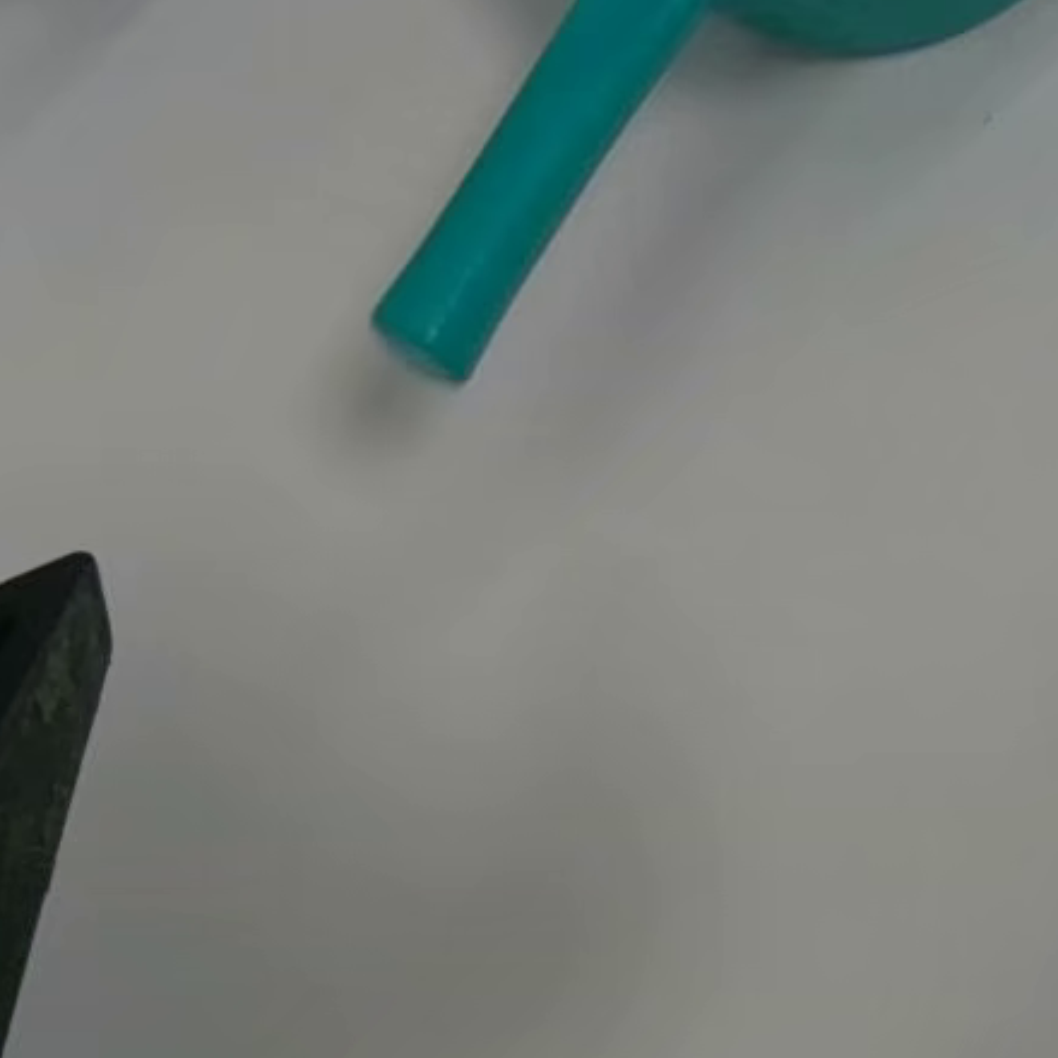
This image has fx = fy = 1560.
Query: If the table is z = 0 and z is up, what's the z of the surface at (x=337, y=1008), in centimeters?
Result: It's 0.0 cm up.
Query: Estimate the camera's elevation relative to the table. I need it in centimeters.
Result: The camera is at 31.2 cm.
